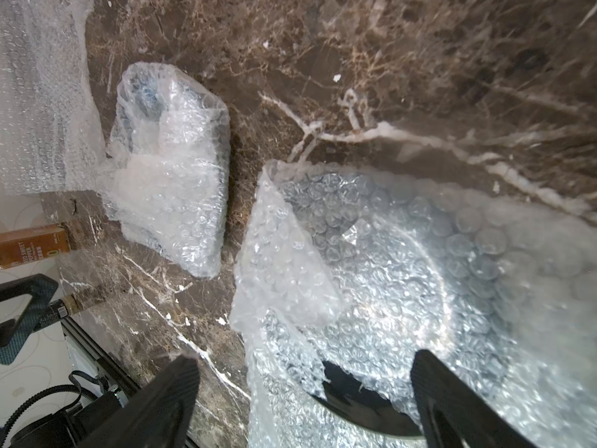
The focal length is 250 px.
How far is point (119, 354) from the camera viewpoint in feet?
1.45

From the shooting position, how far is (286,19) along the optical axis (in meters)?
0.15

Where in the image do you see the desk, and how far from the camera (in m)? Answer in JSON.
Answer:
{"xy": [450, 78], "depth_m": 0.112}

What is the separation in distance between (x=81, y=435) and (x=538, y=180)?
59.7 centimetres

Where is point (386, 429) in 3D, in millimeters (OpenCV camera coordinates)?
(53, 114, 148)

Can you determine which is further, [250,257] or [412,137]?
[250,257]

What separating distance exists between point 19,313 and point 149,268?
0.383 feet

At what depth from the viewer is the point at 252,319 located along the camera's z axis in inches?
7.44

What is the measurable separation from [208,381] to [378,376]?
22.5cm

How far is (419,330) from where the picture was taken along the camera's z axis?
12.7 cm

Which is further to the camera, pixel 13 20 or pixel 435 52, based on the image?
pixel 13 20

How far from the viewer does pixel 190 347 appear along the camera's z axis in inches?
11.68

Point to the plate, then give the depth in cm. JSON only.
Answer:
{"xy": [358, 403], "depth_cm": 15.7}

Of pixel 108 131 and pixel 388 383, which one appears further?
pixel 108 131

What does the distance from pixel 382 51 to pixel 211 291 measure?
0.747 ft

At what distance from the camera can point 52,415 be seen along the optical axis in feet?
1.29

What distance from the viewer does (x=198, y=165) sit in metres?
0.17

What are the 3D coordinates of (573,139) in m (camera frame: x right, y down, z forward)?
(0.108, -0.031, 0.095)

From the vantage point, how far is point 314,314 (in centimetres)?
15.6
